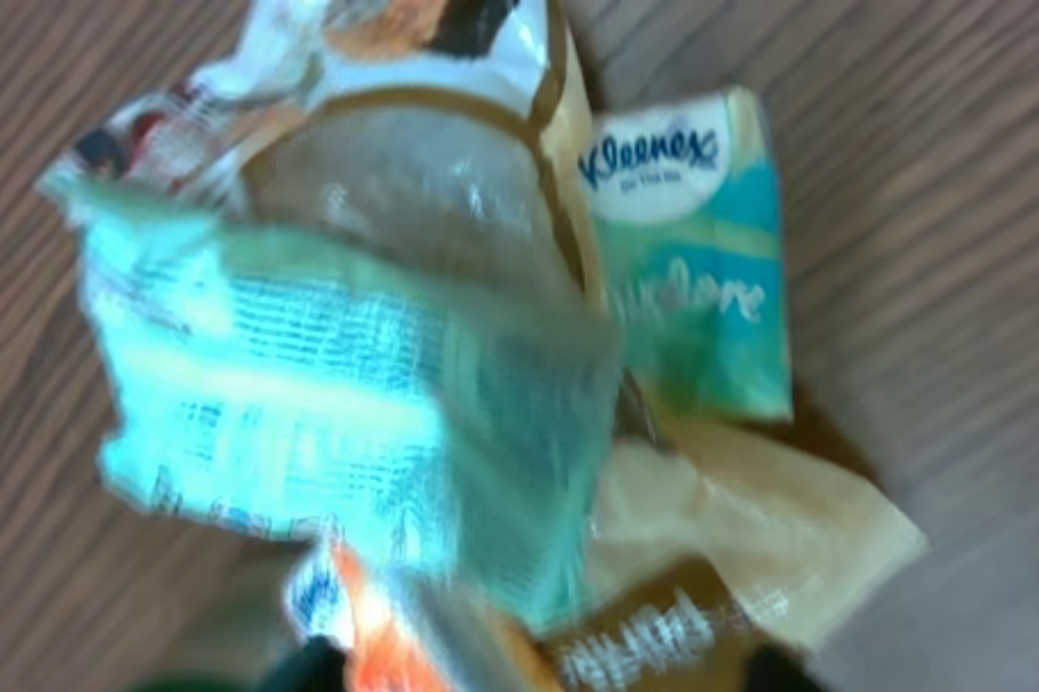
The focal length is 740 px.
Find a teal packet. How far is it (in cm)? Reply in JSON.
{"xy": [677, 172], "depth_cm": 15.9}
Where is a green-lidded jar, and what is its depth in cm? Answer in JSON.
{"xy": [227, 652], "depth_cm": 18.9}
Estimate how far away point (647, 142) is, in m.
0.159
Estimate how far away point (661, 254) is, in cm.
16.4
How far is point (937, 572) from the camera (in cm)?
21.6
